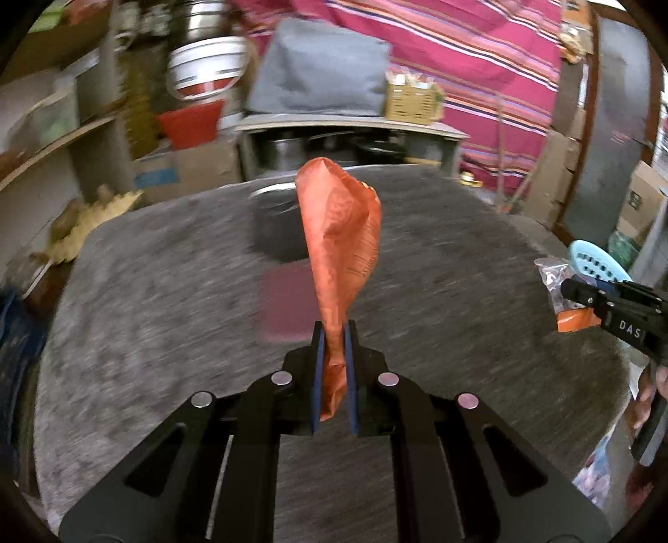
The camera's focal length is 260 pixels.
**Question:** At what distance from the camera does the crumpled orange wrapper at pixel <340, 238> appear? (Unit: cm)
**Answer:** 10.0 cm

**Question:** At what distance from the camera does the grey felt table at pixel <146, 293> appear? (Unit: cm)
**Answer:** 23.6 cm

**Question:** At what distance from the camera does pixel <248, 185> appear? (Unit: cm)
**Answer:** 40.7 cm

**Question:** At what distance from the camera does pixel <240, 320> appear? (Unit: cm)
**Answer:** 22.2 cm

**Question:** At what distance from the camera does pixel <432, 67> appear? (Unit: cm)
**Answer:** 87.0 cm

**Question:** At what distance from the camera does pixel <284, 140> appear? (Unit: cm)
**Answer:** 80.3 cm

